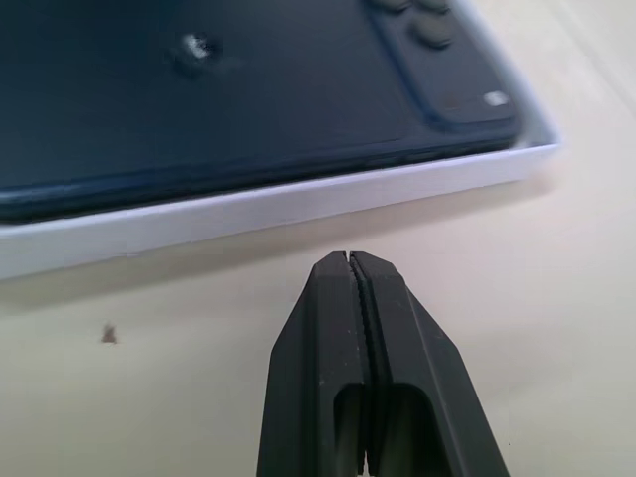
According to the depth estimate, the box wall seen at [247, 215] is 10.7 cm from the camera.
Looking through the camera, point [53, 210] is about 8.6 cm away.
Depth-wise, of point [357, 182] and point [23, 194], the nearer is point [23, 194].
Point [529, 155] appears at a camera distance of 14.0 cm.
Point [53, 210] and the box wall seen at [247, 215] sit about 4.5 cm from each other.
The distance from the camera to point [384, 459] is 6.3 cm.
